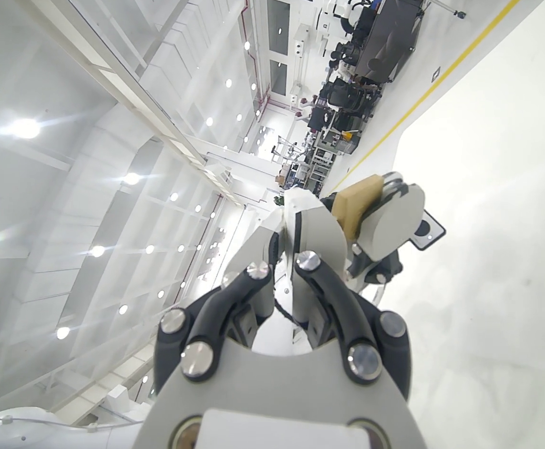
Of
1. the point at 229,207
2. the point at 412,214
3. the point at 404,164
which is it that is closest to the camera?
the point at 412,214

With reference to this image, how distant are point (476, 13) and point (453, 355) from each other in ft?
8.458

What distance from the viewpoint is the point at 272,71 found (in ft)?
19.284

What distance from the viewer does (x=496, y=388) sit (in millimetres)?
211

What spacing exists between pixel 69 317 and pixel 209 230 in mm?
3605

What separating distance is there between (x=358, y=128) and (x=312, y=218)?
185.84 inches

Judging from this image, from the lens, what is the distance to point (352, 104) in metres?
3.692

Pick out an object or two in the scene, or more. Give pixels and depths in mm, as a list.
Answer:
- lock [359, 199]: 138 mm

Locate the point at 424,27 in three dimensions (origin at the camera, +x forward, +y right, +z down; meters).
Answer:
(2.656, 2.060, -2.651)

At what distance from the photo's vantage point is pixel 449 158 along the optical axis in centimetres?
38.7

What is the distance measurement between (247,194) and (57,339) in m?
4.850

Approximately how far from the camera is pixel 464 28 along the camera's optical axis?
159.6 cm

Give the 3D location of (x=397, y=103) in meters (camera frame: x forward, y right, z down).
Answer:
(2.755, 1.635, -1.572)

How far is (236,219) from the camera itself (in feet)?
21.498

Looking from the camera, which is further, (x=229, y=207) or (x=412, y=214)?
(x=229, y=207)

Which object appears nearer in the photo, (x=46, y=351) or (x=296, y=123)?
(x=46, y=351)

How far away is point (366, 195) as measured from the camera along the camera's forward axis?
13.9cm

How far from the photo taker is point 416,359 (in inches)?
13.32
